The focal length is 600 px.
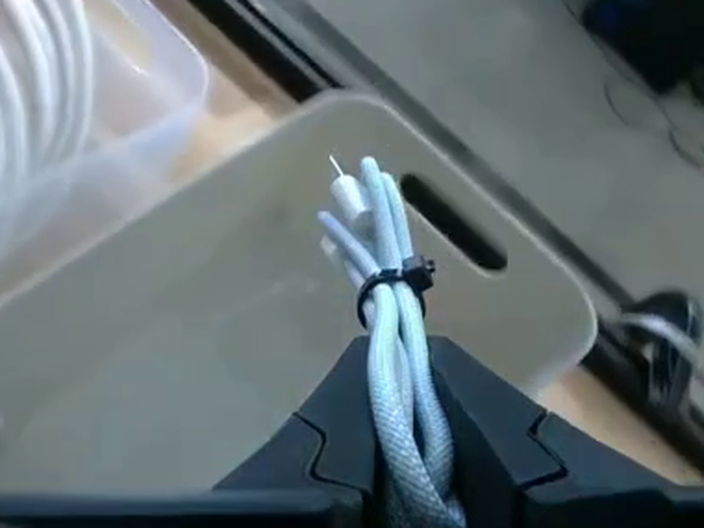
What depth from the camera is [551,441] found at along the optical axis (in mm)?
69

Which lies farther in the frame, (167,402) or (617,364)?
(617,364)

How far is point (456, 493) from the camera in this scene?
85 mm

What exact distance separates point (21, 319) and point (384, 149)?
0.15m

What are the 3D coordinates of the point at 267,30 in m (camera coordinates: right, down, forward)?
(-0.047, -0.131, 0.338)

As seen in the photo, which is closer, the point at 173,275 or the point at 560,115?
the point at 173,275

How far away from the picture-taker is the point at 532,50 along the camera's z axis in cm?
215.6

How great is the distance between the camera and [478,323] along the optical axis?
0.850ft

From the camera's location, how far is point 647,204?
196.8cm

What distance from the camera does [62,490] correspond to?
20.2 cm

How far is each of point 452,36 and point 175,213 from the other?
78.90 inches

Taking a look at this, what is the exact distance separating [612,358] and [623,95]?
2.22 m

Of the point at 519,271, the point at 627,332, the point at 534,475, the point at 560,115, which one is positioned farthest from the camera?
the point at 560,115

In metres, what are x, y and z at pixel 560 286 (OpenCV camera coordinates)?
(0.080, 0.009, 0.232)

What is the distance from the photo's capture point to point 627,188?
196.8 centimetres

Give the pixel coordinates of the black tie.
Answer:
(399,278)

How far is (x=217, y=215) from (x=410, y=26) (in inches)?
74.37

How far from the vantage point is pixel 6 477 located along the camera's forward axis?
0.651 feet
